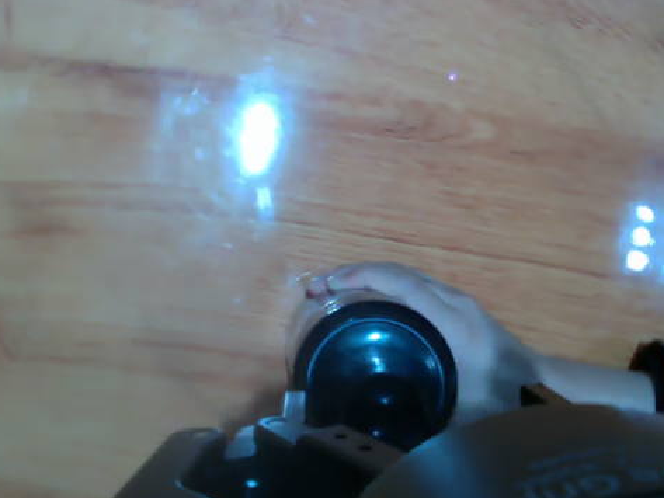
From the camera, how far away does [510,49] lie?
364 millimetres

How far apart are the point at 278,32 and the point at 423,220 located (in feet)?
0.43

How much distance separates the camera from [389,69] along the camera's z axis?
1.169 feet

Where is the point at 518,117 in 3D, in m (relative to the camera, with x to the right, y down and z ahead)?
(0.105, -0.075, 0.365)

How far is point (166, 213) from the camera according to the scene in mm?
344

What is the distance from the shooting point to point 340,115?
1.160 feet

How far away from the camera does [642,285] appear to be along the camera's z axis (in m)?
0.37

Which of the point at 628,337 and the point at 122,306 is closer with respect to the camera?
the point at 122,306

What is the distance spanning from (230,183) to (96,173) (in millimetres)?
73

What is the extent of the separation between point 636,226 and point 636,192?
19 mm

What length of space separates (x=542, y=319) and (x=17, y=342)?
29.1 centimetres

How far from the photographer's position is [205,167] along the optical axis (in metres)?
0.35

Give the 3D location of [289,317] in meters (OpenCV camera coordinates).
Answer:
(-0.024, 0.038, 0.353)

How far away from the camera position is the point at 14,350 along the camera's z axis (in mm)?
336

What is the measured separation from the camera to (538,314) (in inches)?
14.48

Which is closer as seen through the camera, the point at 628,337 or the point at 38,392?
the point at 38,392

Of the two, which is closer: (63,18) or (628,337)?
(63,18)

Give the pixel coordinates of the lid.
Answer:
(378, 368)
